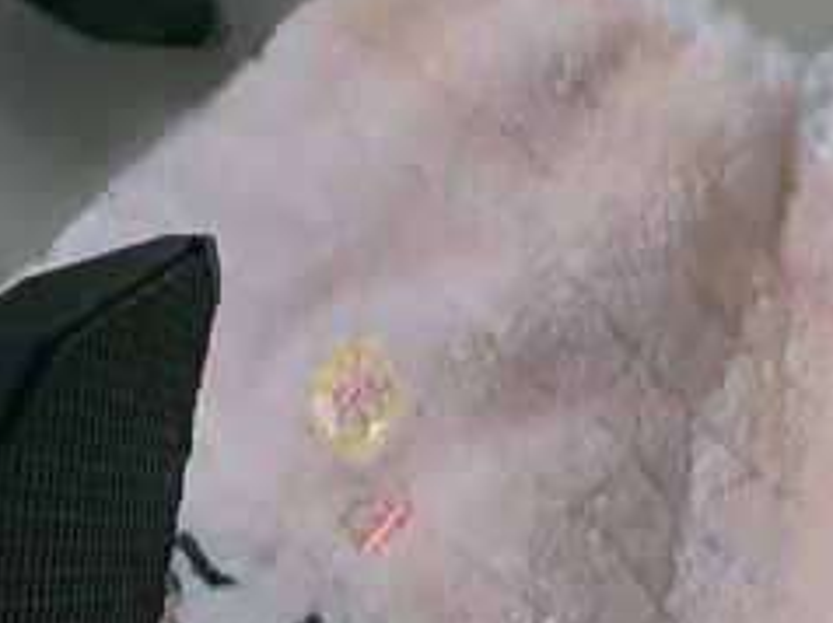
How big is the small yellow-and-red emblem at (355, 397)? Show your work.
Actual size ≈ 1.4 cm
Opposite edges: (317, 436), (389, 364)
Apparent size = √((389 - 317)² + (436 - 364)²) = 102 px
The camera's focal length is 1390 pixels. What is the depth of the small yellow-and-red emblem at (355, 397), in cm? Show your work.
Distance = focal length × actual size / apparent size = 1390 × 1.4 / 102 = 19.1 cm
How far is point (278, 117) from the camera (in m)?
0.238
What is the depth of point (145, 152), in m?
0.258
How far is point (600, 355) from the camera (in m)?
0.192
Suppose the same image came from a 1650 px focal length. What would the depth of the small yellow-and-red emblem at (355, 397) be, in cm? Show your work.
Distance = focal length × actual size / apparent size = 1650 × 1.4 / 102 = 22.6 cm
